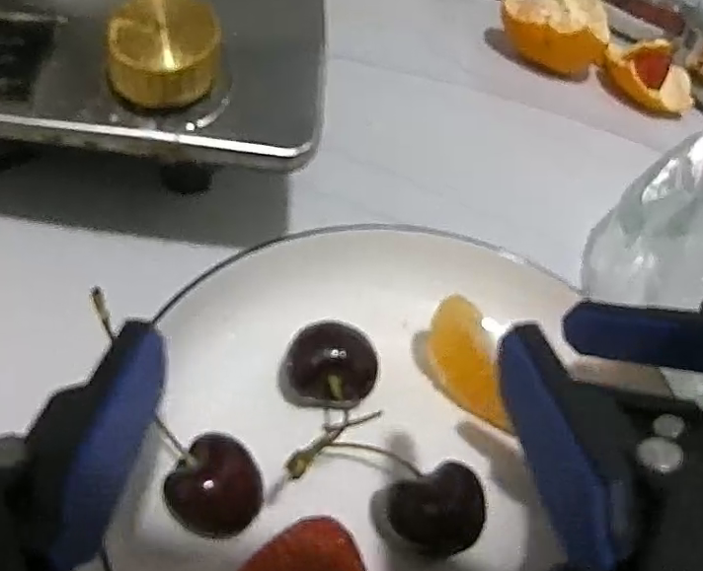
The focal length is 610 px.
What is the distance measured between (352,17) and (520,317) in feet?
1.03

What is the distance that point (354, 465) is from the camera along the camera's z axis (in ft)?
0.60

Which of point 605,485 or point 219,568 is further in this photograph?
point 219,568

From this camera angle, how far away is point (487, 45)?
451 mm

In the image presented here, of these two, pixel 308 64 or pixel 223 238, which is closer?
pixel 308 64

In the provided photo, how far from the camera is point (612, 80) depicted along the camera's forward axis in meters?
0.45

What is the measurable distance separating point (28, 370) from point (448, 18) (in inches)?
17.17

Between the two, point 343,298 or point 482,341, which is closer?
point 482,341

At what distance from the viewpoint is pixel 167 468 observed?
16.0cm

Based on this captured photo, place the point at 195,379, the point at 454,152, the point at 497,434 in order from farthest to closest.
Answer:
the point at 454,152, the point at 497,434, the point at 195,379

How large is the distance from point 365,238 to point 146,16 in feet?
0.35

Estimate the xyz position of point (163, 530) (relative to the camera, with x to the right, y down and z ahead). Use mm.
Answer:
(-48, 67, 146)

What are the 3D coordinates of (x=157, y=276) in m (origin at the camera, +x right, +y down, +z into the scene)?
(-0.075, -0.002, 0.227)

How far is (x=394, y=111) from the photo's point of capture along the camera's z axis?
0.35 meters

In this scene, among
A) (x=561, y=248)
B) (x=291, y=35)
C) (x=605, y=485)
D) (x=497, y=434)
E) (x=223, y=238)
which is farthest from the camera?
(x=561, y=248)

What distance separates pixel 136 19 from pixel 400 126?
19.2 centimetres

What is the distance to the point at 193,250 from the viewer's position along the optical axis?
0.789ft

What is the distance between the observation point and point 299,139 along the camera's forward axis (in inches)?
7.75

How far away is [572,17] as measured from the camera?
0.43 m

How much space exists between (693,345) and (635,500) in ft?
0.33

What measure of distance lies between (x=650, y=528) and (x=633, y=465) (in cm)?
1.1

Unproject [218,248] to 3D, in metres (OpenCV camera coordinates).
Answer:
(-0.054, -0.015, 0.244)

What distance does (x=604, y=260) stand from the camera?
10.17 inches
